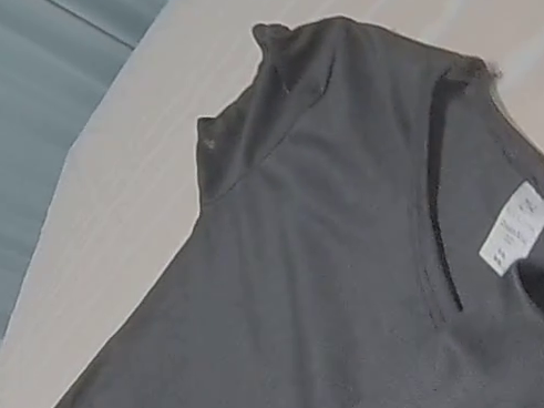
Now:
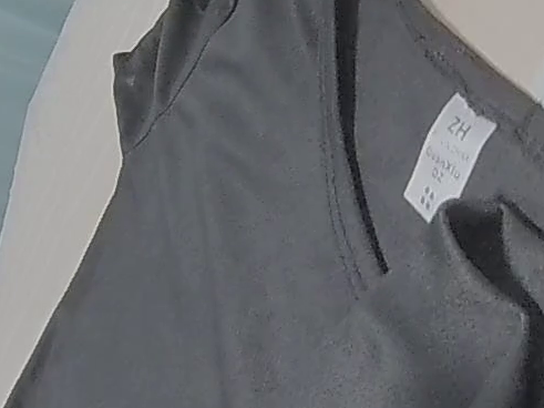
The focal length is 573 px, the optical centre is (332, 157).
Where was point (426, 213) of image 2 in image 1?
[498, 268]
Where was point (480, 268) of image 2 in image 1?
[539, 305]
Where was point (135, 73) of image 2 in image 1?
[218, 137]
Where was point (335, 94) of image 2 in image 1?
[425, 175]
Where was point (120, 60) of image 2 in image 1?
[203, 124]
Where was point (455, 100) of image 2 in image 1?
[525, 187]
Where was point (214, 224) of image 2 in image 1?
[302, 271]
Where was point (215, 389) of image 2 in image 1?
[297, 404]
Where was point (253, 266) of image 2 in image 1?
[341, 305]
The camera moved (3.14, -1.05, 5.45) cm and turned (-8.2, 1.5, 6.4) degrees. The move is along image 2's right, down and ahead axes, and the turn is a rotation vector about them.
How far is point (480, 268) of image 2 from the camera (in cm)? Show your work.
In image 1: (539, 305)
Lens distortion: too large to triangulate
Depth by eye: about 12.3 cm
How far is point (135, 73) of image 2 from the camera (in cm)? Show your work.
In image 1: (218, 137)
Lens distortion: too large to triangulate
Depth by eye: about 39.8 cm
